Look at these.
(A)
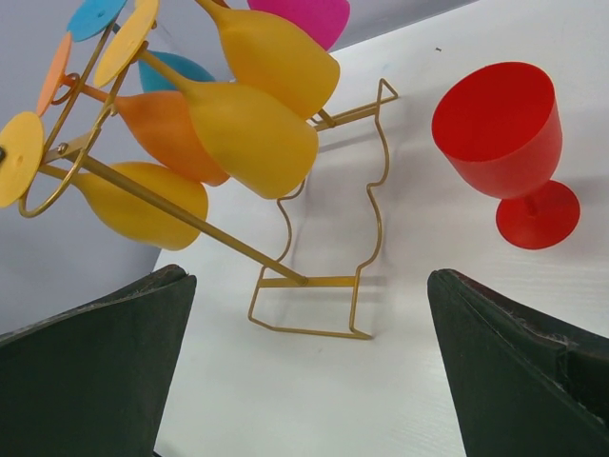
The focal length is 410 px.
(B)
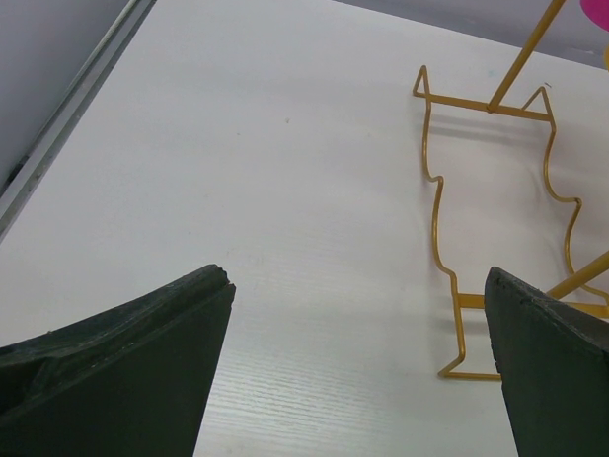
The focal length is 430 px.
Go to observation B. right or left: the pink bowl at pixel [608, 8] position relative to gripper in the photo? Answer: right
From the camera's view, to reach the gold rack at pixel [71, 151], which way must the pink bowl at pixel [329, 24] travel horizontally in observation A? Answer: left
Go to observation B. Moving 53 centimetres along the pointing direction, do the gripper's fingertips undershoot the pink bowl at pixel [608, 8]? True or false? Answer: false
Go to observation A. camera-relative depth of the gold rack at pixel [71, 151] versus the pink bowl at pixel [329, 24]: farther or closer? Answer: closer
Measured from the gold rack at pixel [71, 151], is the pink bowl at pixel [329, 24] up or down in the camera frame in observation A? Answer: up
